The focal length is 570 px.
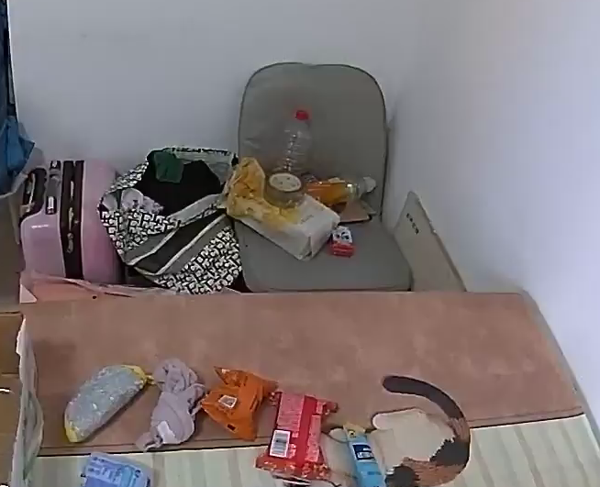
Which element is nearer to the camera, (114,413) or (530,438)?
(114,413)

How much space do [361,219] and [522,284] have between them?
59.9 centimetres

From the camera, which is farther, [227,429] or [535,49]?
[535,49]

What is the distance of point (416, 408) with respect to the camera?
70.6cm

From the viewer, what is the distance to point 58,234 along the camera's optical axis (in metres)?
1.207

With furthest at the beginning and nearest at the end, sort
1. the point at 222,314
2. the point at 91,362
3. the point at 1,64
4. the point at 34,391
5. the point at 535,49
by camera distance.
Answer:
the point at 1,64 > the point at 535,49 > the point at 222,314 > the point at 91,362 > the point at 34,391

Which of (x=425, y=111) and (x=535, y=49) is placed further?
(x=425, y=111)

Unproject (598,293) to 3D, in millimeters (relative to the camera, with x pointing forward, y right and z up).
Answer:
(770, 451, -53)

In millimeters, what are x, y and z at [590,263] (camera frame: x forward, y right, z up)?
(796, 448, -10)

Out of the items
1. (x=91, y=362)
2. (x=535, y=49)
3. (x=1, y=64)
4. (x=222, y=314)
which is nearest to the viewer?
(x=91, y=362)

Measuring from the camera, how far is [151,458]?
1.903 ft

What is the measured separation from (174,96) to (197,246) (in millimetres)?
391

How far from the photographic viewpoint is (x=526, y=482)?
649mm

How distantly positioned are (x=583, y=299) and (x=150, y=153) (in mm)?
1091

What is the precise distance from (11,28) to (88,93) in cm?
26.3

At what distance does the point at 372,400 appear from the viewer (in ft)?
2.305

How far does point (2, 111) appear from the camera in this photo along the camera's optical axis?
1.241 m

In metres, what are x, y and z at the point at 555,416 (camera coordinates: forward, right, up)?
(0.744, 0.382, -0.234)

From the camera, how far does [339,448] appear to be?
2.097 feet

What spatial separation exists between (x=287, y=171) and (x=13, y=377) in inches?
37.01

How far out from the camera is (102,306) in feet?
2.405

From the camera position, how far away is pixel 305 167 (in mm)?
1448

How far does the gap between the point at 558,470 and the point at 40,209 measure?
3.807 ft
